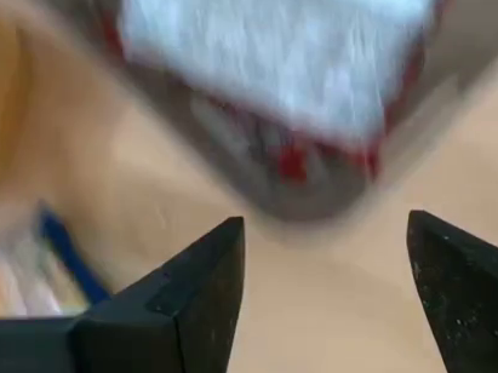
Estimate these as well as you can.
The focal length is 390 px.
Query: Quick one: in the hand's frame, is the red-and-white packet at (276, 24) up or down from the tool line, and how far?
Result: Up by 5.4cm
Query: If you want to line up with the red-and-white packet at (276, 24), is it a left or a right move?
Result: Left
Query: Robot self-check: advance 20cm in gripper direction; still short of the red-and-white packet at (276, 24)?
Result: No
